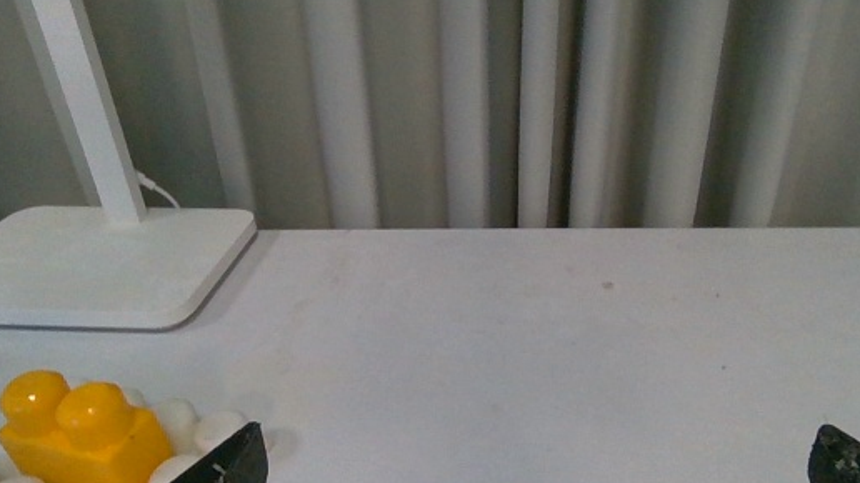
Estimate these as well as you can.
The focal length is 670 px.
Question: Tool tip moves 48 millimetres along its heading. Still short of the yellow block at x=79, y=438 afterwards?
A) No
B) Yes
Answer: B

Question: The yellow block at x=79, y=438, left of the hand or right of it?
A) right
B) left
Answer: B

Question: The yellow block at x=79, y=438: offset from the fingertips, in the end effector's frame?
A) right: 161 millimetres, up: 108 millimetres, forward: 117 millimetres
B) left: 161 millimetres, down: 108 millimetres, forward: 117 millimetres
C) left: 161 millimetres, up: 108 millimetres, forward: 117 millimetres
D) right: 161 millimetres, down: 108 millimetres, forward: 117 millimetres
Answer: B

